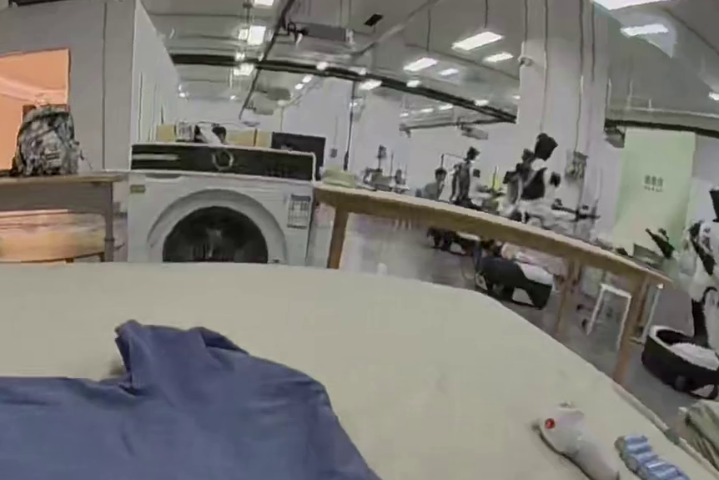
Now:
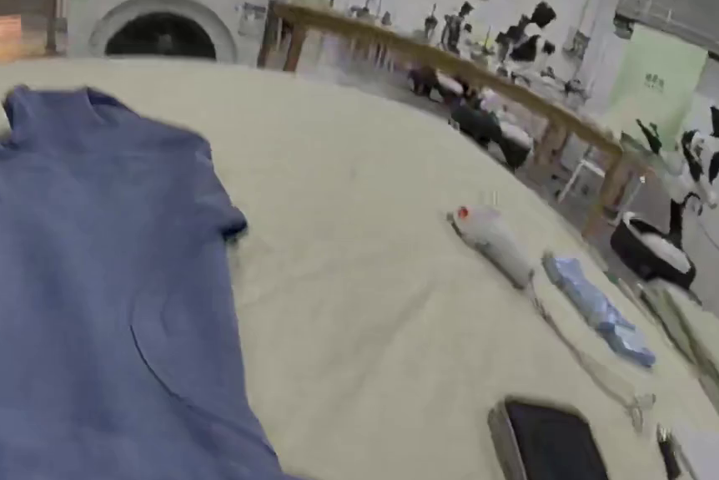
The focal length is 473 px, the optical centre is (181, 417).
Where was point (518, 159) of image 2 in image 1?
[543, 298]
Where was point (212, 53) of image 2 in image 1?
[263, 246]
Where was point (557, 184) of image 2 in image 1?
[583, 313]
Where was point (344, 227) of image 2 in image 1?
[459, 468]
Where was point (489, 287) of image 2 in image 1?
out of view
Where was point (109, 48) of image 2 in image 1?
[167, 246]
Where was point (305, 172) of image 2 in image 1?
[407, 403]
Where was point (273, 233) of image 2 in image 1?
out of view
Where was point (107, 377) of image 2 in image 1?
out of view
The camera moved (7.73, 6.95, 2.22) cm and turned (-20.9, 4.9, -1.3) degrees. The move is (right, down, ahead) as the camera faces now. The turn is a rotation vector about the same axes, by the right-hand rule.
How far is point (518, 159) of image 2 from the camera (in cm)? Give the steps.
Same point in image 1: (543, 298)
Lens distortion: too large to triangulate
Depth by eye ≈ 297.0 cm
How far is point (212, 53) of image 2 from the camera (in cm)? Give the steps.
Same point in image 1: (263, 246)
Lens distortion: too large to triangulate
Depth by eye ≈ 118.4 cm
